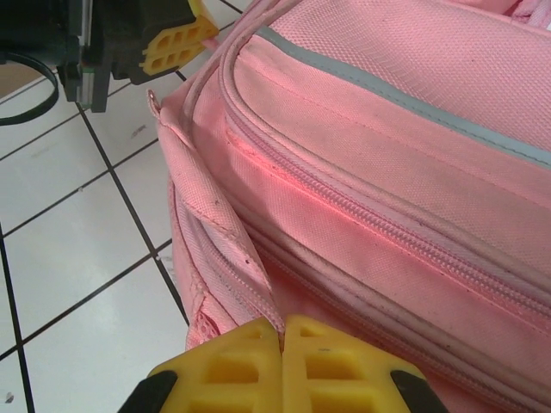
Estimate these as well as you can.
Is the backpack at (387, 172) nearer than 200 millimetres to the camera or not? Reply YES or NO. YES
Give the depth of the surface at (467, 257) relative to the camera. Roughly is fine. 109 millimetres
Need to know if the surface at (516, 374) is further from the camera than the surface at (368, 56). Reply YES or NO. NO
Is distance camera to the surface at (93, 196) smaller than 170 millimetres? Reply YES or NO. NO
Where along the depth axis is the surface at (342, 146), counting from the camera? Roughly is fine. 139 millimetres
